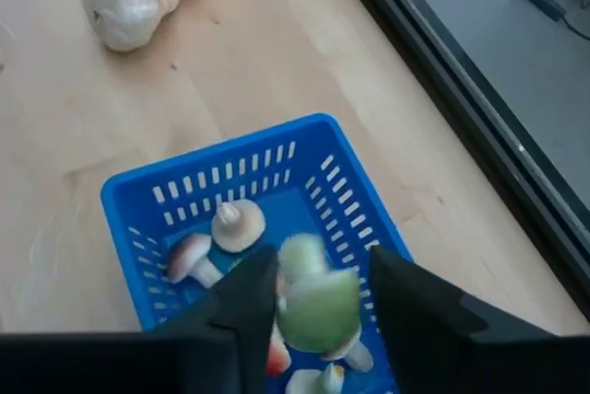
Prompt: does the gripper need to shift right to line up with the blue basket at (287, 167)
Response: No.

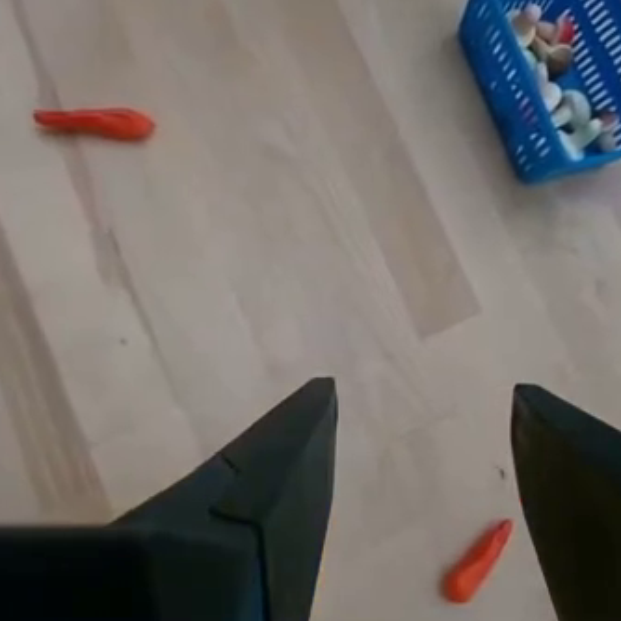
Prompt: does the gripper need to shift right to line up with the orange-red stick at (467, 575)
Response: Yes.

